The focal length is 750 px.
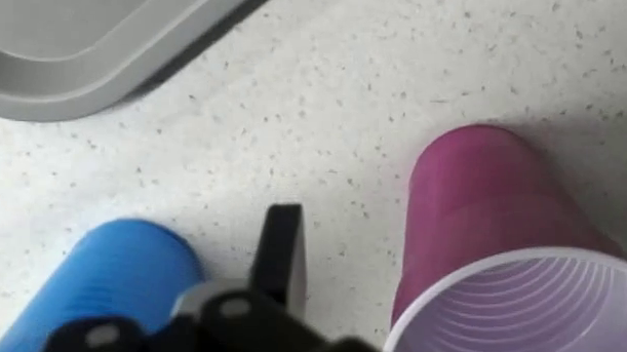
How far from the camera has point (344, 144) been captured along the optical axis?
0.310m

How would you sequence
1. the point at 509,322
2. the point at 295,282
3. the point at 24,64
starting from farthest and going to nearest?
the point at 24,64 → the point at 509,322 → the point at 295,282

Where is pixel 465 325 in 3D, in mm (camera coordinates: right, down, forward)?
(56, 55, 273)

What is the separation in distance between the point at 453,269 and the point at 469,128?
115mm

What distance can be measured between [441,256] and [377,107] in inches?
4.13

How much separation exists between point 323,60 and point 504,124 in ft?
0.259

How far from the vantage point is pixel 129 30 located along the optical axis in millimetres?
285

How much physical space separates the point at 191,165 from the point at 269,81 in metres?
0.051

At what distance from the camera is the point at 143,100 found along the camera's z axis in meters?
0.306

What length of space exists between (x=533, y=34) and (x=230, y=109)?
123 millimetres

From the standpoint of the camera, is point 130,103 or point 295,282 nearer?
point 295,282

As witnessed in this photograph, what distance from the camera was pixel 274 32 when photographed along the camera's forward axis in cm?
29.0

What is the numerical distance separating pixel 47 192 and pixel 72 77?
0.197ft

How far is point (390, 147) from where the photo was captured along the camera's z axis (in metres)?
0.310

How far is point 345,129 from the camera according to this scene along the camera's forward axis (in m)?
0.307

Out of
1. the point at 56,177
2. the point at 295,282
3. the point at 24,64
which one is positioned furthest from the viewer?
the point at 56,177

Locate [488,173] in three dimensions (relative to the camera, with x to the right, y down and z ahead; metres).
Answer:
(0.060, -0.001, 0.255)

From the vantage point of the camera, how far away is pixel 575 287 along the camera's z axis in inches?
10.27

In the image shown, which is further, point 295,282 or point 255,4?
point 255,4

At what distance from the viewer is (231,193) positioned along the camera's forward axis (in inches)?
12.74

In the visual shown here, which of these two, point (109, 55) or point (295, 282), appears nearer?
point (295, 282)

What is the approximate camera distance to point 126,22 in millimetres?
286

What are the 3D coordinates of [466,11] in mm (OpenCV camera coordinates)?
(58, -63, 282)
